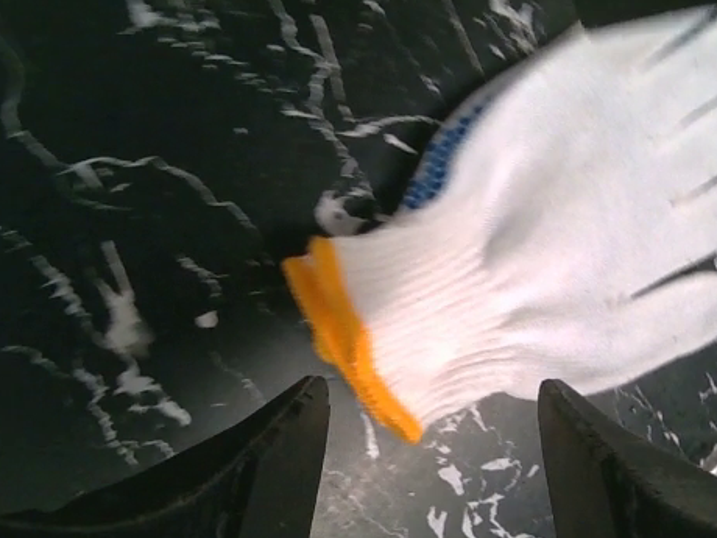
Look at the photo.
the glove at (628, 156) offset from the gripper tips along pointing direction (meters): 0.120
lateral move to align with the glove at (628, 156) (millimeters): right: 76
